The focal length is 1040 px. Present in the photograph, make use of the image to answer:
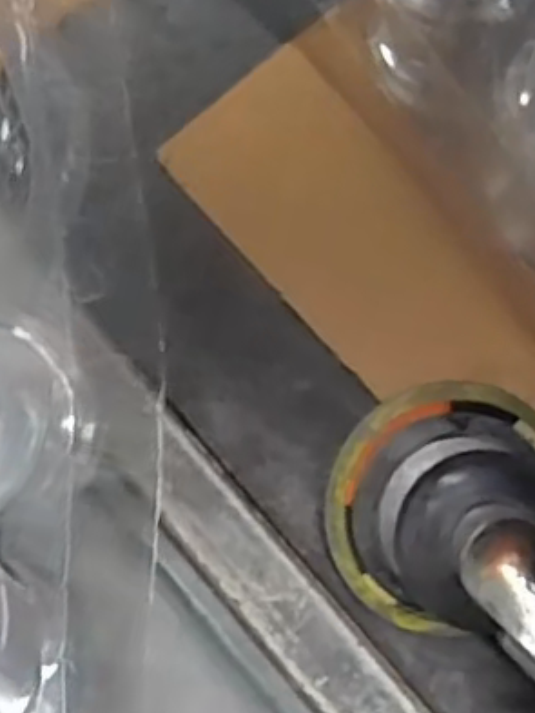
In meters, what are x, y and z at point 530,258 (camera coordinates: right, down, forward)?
(0.140, -0.052, 0.544)

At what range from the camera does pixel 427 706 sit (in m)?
0.481

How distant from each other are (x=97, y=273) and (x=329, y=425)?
0.139m

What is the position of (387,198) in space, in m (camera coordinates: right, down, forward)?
(0.065, -0.085, 0.561)

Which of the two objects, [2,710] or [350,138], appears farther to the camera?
[350,138]

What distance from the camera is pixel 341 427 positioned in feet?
1.721

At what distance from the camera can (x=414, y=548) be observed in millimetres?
408

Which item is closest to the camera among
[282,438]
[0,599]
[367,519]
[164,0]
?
[0,599]

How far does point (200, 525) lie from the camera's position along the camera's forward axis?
495 mm

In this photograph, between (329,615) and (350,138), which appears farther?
(350,138)

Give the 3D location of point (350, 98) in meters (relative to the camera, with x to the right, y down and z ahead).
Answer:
(0.045, -0.139, 0.564)

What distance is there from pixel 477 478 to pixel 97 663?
206mm

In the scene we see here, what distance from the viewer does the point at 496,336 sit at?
1.744 feet

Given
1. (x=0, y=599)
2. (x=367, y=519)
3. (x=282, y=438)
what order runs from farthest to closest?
(x=282, y=438) > (x=367, y=519) > (x=0, y=599)

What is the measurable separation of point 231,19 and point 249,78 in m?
0.052

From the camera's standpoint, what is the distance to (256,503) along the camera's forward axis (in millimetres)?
510

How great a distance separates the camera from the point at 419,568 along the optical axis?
1.339 ft

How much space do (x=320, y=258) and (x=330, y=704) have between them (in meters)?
0.226

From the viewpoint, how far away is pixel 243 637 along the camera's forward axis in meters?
0.487

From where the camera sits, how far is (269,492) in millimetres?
521

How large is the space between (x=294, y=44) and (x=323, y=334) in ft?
0.534

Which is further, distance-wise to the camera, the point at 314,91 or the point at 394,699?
the point at 314,91

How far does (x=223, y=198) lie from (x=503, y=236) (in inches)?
5.92
